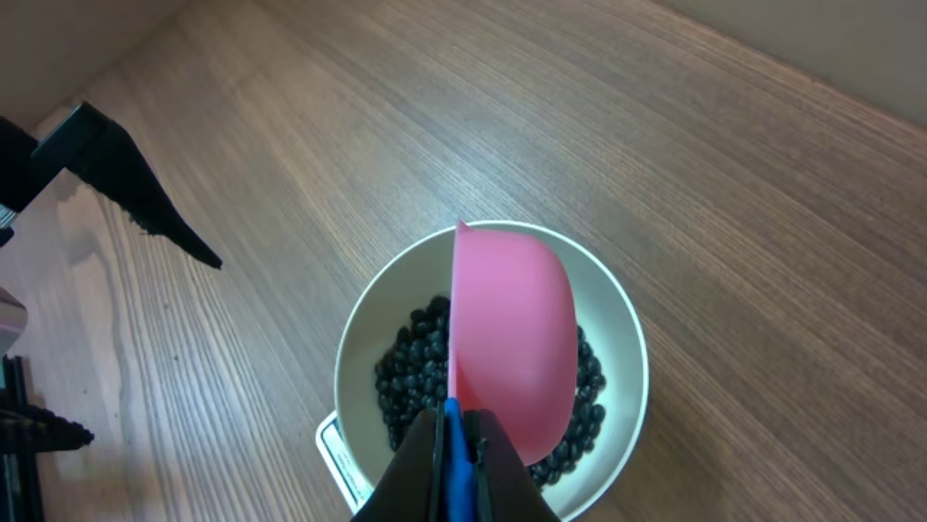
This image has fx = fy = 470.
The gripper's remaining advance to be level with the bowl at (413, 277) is 20 centimetres.
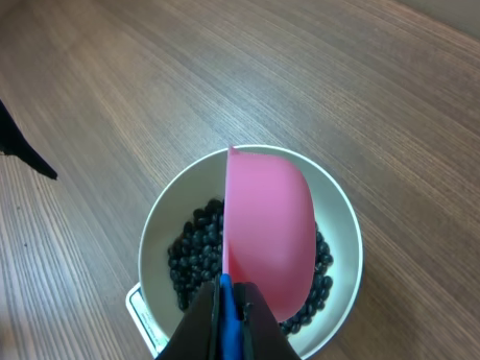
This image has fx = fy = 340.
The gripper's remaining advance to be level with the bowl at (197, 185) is 20 centimetres.
